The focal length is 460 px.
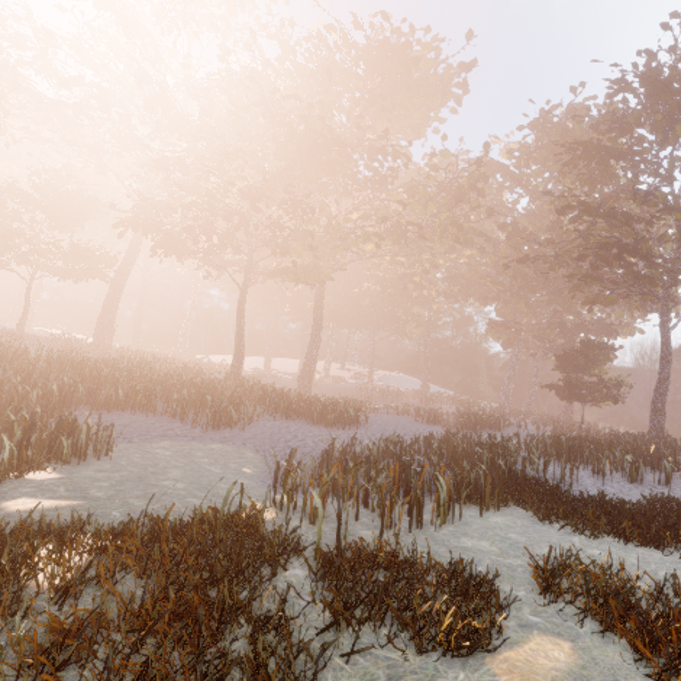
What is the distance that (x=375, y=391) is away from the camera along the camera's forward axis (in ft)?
188

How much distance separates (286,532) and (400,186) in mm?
37472

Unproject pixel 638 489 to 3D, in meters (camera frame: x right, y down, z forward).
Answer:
(10.29, 5.09, 15.72)

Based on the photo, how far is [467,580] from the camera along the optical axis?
6832 millimetres

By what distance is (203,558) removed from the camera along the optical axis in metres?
6.89

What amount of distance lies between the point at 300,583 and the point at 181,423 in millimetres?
15420

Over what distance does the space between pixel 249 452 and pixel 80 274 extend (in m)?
28.0

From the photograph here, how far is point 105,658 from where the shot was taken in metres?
4.63

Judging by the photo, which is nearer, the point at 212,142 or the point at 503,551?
the point at 503,551

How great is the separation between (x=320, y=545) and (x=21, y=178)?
6818cm

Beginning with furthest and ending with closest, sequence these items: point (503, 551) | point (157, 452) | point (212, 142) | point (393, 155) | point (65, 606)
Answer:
point (393, 155) → point (212, 142) → point (157, 452) → point (503, 551) → point (65, 606)

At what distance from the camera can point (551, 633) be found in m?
5.64

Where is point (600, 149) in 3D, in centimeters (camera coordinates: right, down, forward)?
(1898, -1391, 3229)

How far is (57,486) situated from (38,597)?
5100 millimetres

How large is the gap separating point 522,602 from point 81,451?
11325mm

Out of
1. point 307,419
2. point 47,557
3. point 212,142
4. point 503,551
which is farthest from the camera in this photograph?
point 212,142

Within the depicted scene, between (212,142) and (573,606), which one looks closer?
(573,606)

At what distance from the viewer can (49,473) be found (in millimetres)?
11112

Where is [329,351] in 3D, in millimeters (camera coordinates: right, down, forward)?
(-1523, 1562, 73611)

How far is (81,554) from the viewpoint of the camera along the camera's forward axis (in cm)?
624

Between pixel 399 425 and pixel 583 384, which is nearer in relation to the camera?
pixel 399 425

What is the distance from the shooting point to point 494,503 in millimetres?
11740

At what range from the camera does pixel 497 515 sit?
1148cm
